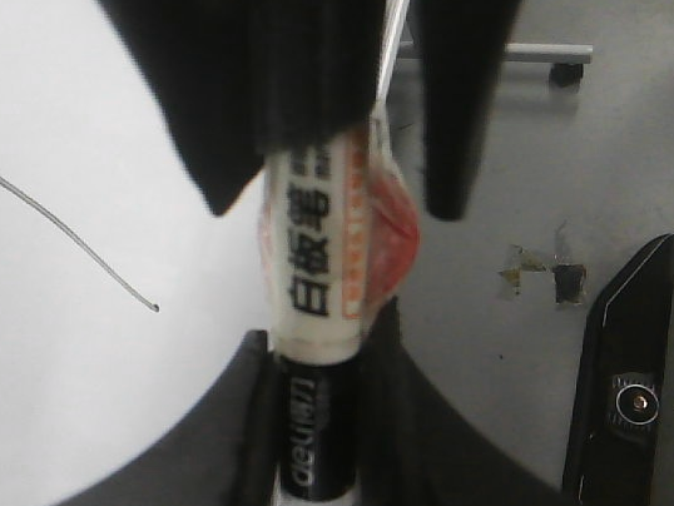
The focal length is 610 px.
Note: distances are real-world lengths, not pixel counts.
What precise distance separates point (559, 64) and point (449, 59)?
1.225 meters

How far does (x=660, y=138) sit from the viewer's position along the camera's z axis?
3.541 feet

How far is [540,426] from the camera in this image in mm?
992

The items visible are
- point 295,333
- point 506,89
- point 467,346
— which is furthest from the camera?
point 506,89

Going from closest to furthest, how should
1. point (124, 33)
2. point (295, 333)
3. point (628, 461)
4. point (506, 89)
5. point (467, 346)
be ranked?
point (124, 33), point (295, 333), point (628, 461), point (467, 346), point (506, 89)

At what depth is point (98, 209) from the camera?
33.4cm

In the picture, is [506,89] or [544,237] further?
[506,89]

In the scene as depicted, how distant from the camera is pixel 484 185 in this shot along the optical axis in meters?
1.146

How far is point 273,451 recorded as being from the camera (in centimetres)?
9.6

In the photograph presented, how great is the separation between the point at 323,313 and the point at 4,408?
0.277 metres

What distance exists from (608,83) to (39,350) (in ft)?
3.628

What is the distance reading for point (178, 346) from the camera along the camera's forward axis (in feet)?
1.198

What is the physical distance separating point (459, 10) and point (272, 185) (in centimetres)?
3.7

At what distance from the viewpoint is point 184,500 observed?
63 millimetres

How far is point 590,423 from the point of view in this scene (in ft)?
2.865

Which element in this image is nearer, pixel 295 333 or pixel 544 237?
pixel 295 333

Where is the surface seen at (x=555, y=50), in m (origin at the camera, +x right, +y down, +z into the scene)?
(0.390, -0.362, 1.105)

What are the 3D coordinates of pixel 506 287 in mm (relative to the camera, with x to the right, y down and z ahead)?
(294, 59, 1077)

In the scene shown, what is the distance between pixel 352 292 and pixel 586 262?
3.423 feet

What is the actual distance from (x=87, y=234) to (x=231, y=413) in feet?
0.899

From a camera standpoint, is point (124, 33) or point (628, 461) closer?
point (124, 33)

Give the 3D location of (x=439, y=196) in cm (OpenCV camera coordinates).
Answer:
(1.4, -0.8, 8.5)

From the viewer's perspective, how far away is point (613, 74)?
3.735 ft
